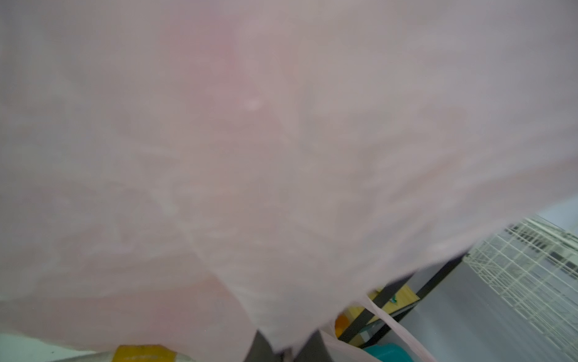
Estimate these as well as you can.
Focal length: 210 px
depth of the spot at (439,272)
Tell me briefly. 39.4 centimeters.
Estimate how far the spot at (269,339) lies from the spot at (410,315) in the physical scene. Tell me briefly. Looks like 55.4 centimeters.
What distance separates the spot at (419,328) from the camera? Tell me briefly. 46.0 centimeters from the camera.
Which is the closer of the two, the spot at (410,315) or the spot at (269,339)? Answer in a sentence. The spot at (269,339) is in front.
